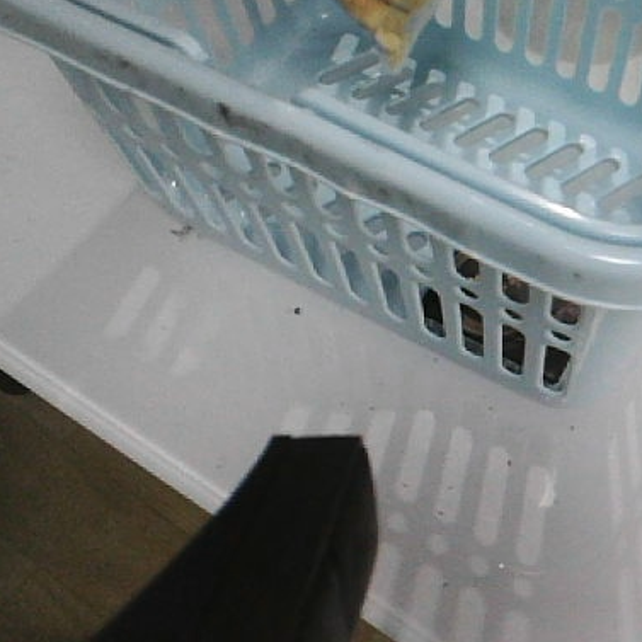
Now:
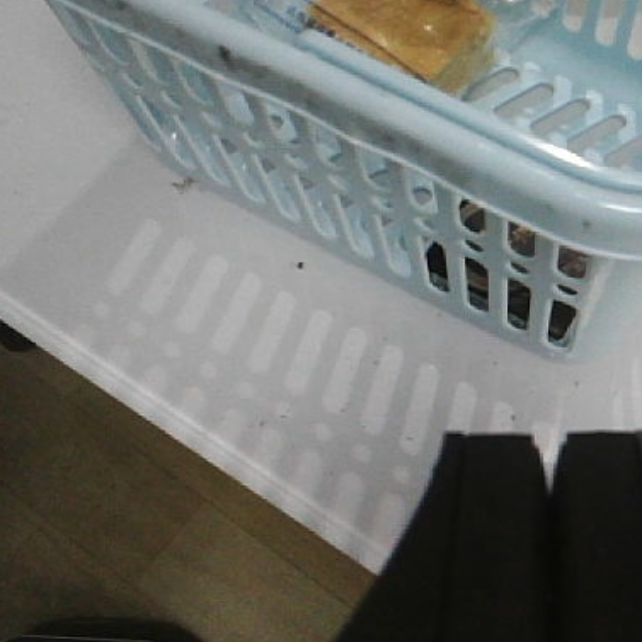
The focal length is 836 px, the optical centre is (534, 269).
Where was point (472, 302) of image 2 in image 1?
[468, 347]
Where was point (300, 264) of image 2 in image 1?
[297, 310]
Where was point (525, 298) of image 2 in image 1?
[519, 344]
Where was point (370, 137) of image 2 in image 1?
[366, 190]
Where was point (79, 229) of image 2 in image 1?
[77, 276]
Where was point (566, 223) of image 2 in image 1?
[556, 275]
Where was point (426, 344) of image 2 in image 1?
[422, 389]
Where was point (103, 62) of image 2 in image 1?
[104, 114]
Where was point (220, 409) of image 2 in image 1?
[216, 456]
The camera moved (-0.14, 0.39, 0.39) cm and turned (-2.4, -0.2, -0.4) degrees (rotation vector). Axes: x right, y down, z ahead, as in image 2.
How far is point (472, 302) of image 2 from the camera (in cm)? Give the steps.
Match in image 1: (468, 347)
Lens distortion: small
Corrected for the turn = (468, 347) rotated by (2.4, 0.2, 0.4) degrees = (471, 311)
Disparity in y = 311 - 302 = 9 px, too small to triangulate
Depth by eye ≈ 37.4 cm
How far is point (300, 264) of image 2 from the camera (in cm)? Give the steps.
Match in image 1: (297, 310)
Lens distortion: small
Corrected for the turn = (297, 310) rotated by (2.4, 0.2, 0.4) degrees = (300, 273)
Disparity in y = 273 - 264 = 9 px, too small to triangulate
Depth by eye ≈ 40.4 cm
